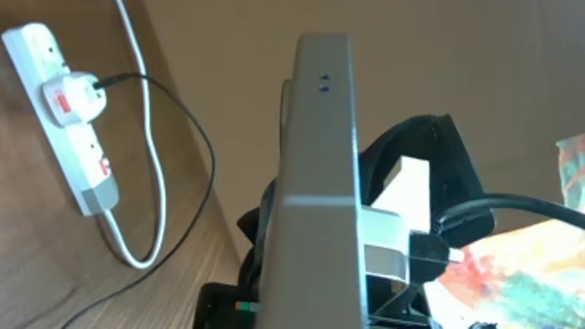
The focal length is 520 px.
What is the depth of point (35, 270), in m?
0.468
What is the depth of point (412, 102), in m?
0.903
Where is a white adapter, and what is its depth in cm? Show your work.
Position in the image: (69, 102)
Edges: (33, 24), (115, 203)
Size in the image = √((115 - 33)² + (203 - 24)²) = 197 px
Actual size ≈ 20.0 cm
Depth = focal length · actual size / size in the image = 520 · 20.0 / 197 = 52.8 cm
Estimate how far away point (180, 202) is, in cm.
82.0
